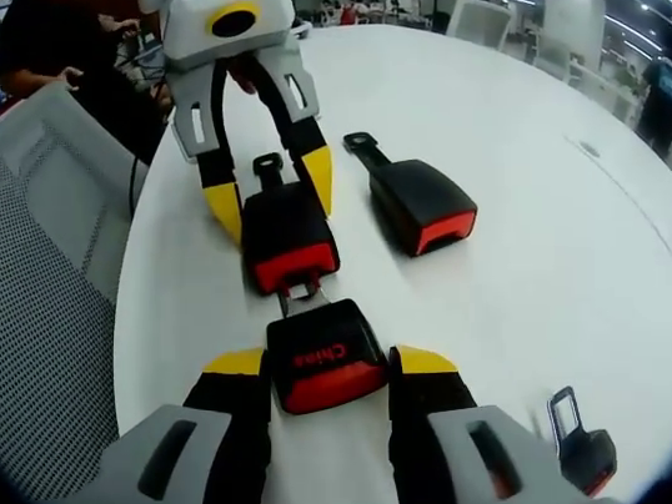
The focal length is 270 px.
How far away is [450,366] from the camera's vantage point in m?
0.088

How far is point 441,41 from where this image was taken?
759mm

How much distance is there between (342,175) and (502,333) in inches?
6.89

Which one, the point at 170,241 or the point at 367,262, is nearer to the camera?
the point at 367,262

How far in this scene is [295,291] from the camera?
0.148 metres

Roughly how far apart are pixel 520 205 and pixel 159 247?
31.2 cm

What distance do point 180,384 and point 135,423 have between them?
4.9 cm

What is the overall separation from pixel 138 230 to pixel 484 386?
0.998 ft

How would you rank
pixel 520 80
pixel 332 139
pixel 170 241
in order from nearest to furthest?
pixel 170 241
pixel 332 139
pixel 520 80

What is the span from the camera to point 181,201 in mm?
225

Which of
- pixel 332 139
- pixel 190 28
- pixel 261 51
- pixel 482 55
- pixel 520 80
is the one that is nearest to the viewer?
pixel 190 28

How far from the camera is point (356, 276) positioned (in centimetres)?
16.1

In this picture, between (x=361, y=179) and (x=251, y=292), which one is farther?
(x=361, y=179)

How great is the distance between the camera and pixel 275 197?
0.555 ft

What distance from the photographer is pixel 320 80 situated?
1.344 feet

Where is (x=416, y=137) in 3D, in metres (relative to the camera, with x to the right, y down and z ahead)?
(0.088, -0.121, 0.255)

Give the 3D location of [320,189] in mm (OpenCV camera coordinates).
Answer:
(-11, -43, 178)

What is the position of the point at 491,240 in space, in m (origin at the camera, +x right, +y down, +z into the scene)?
(0.112, -0.007, 0.167)

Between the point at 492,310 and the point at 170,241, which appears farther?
the point at 170,241

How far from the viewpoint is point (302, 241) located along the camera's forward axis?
14.1 centimetres

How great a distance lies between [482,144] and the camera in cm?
24.4

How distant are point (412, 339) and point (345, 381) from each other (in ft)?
0.158

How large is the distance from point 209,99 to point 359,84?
331mm
